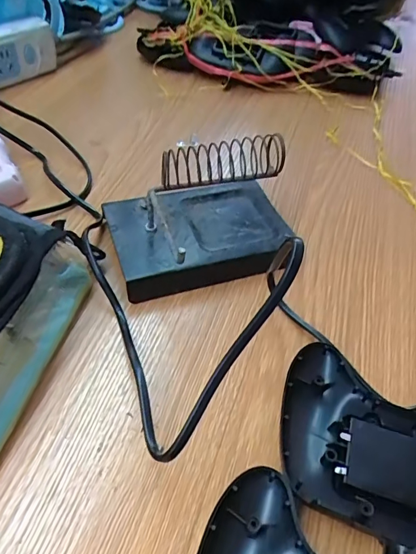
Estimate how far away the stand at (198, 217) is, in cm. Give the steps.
Opposite edges: (101, 207), (285, 162)
True span ≈ 13.6 cm
Apparent span = √((285 - 101)² + (207 - 162)²) = 189 px
Focal length ≈ 430 px
Depth = focal length × true span / apparent span = 430 × 13.6 / 189 = 30.9 cm
